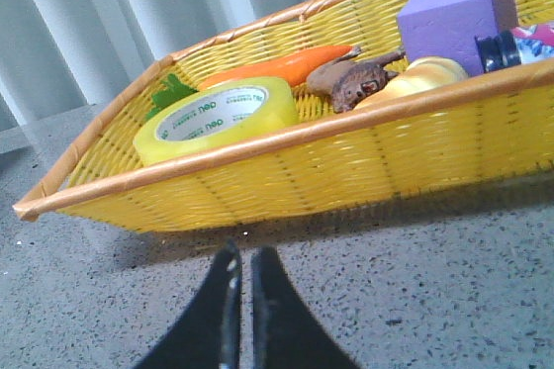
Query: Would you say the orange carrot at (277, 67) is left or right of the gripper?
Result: Right for the orange carrot at (277, 67).
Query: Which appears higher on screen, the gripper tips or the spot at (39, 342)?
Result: The gripper tips are higher in the frame.
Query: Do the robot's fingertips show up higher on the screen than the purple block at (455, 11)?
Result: No.
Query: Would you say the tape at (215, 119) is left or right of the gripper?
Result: Left for the tape at (215, 119).
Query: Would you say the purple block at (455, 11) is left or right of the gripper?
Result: Right for the purple block at (455, 11).
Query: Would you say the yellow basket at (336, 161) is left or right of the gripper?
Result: Right for the yellow basket at (336, 161).
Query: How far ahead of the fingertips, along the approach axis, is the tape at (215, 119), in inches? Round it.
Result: Approximately 10 in.
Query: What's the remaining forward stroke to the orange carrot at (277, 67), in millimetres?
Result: 325 mm forward.
